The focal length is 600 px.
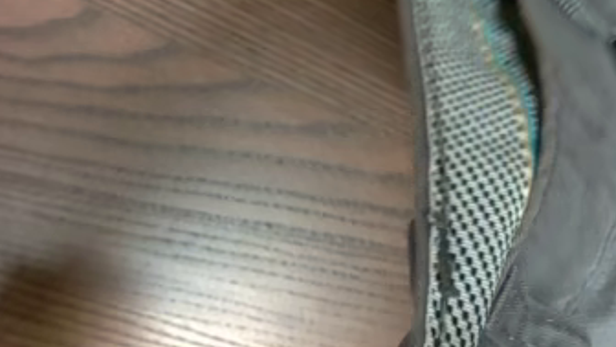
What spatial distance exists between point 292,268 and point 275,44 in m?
0.10

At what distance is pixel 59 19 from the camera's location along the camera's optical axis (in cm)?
24.6

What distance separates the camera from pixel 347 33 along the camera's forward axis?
0.25m

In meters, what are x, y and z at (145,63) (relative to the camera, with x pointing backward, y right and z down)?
(-0.253, -0.063, -0.043)

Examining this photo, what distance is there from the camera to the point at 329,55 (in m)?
0.26

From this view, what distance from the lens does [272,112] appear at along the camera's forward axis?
26.2 centimetres

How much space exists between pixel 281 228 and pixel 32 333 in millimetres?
120

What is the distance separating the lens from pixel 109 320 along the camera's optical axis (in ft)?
0.95

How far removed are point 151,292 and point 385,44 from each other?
0.504 feet

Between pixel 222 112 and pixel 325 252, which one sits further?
pixel 325 252

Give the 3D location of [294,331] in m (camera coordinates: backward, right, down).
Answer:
(-0.297, -0.006, 0.078)

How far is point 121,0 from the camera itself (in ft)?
0.80

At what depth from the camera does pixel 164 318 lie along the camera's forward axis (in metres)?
0.29

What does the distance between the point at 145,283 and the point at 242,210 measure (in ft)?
0.18

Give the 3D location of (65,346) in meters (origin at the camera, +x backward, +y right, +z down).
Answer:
(-0.291, -0.109, 0.079)

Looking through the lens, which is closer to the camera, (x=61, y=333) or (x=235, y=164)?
(x=235, y=164)

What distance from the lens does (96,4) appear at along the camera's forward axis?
0.24m

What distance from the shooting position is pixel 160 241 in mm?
278

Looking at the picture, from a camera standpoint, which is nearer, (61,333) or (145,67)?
(145,67)

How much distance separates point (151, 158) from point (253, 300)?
3.17 inches

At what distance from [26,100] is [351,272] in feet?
0.50
